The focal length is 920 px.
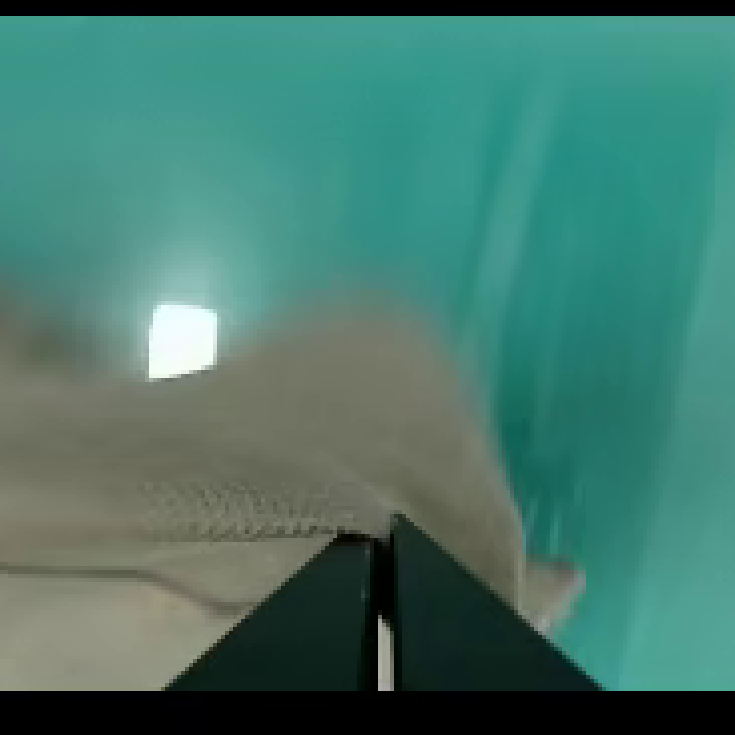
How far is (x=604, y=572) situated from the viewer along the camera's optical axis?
1.431 feet

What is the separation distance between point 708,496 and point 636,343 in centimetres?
7.9

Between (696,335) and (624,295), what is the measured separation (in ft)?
0.12

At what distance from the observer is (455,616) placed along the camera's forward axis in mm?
120

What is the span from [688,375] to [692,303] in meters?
0.03

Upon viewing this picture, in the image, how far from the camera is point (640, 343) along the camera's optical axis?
0.43 metres

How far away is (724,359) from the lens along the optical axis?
431 millimetres

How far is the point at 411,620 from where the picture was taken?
4.84 inches

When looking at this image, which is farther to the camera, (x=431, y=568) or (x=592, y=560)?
(x=592, y=560)

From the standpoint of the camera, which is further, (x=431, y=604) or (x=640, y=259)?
(x=640, y=259)

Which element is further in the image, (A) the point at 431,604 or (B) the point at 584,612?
(B) the point at 584,612

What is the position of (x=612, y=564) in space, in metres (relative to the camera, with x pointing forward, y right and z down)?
(0.436, 0.116, 0.093)

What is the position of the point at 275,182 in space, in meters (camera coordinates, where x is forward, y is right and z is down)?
(0.435, -0.043, -0.087)

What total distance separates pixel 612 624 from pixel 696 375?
123 mm

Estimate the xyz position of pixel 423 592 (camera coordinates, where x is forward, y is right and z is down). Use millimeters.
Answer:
(130, 8, 32)

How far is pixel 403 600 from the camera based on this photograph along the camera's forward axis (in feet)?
0.42

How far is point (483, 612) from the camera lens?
0.12 metres

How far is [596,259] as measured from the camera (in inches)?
17.12

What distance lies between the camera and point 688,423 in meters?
0.43

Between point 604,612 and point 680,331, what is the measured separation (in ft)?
0.45

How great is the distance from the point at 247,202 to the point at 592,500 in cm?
21.5
